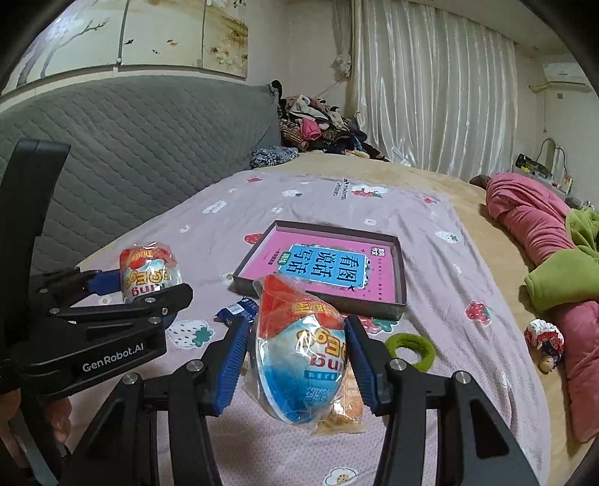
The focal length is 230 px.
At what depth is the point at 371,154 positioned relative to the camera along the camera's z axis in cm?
201.1

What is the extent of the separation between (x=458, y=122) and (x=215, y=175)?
2.632m

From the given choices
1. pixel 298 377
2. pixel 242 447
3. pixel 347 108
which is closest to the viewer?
pixel 298 377

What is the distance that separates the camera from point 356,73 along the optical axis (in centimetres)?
181.8

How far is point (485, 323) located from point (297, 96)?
7.339ft

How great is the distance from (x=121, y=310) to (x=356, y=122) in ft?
8.792

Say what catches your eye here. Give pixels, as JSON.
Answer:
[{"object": "blue packet", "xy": [236, 310]}]

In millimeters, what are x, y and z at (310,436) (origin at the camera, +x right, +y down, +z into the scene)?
(14, 187, 193)

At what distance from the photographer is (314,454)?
0.577 feet

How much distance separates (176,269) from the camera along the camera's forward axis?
0.161m

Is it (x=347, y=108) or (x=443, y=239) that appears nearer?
(x=443, y=239)

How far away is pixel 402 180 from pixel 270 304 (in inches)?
46.80

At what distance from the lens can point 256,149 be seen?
1330mm

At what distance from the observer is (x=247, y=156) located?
4.101 feet

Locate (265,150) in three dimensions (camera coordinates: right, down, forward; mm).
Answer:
(-202, -709, 1333)

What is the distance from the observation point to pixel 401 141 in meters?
2.070

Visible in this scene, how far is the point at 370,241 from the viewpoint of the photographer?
1.731ft

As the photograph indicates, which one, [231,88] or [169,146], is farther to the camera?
[231,88]
